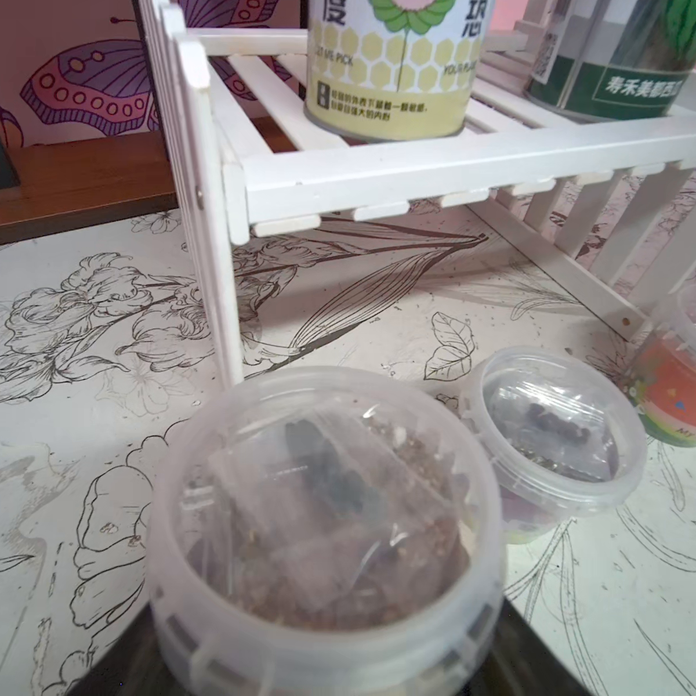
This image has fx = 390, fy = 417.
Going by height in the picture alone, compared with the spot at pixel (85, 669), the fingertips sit higher.
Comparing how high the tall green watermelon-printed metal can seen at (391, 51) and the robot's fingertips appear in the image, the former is higher.
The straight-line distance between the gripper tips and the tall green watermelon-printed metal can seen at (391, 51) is 153 millimeters.
